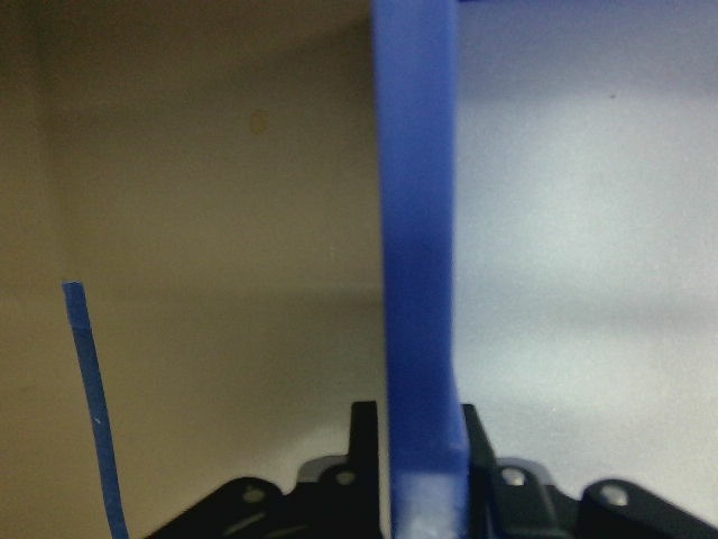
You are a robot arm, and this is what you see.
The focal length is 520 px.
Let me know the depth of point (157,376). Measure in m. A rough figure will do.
From the viewpoint of this photo, point (157,376) is 0.25 metres away.
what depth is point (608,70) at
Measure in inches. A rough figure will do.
Point (608,70) has a depth from the camera of 7 inches.
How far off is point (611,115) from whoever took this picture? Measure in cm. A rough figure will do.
The z-distance from the camera to point (611,115) is 18 centimetres.
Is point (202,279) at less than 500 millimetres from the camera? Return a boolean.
True
